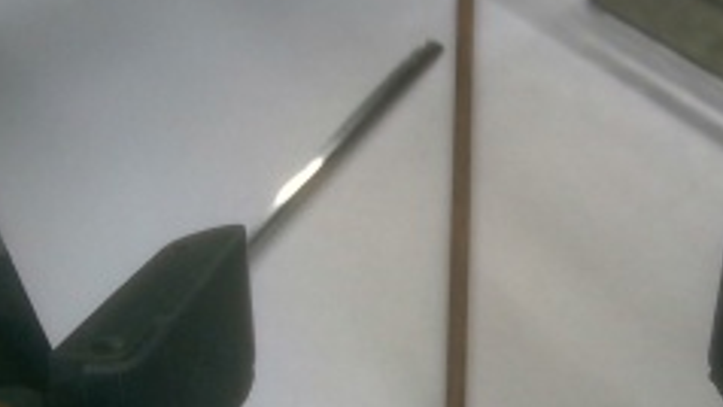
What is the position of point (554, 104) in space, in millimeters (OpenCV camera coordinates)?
(72, -37, 242)

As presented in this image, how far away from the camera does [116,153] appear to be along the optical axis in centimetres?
27.4

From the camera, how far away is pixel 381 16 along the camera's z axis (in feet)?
0.96

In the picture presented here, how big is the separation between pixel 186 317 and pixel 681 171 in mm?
189

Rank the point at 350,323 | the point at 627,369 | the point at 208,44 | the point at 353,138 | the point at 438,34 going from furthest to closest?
the point at 208,44
the point at 438,34
the point at 353,138
the point at 350,323
the point at 627,369

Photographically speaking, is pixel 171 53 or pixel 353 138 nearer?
pixel 353 138

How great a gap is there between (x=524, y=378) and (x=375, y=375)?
44 millimetres

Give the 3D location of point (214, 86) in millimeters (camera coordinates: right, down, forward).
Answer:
(-61, -49, 286)

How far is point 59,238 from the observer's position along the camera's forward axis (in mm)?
253

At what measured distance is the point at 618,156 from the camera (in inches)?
8.75

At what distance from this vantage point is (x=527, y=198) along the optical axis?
0.22m

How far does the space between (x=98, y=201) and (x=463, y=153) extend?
0.14 metres

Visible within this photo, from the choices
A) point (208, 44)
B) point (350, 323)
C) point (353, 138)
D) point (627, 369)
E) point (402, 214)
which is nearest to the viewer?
point (627, 369)

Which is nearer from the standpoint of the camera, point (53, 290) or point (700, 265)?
point (700, 265)

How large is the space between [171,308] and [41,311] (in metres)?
0.18

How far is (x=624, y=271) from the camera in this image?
0.646 ft

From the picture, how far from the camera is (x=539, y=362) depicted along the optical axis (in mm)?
187

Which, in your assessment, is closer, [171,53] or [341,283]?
[341,283]

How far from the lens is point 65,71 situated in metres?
0.31

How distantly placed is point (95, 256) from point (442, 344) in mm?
130

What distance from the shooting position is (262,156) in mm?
256

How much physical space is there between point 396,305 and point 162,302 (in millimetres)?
137

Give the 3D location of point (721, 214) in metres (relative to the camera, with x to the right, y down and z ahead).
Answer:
(0.115, 0.003, 0.201)
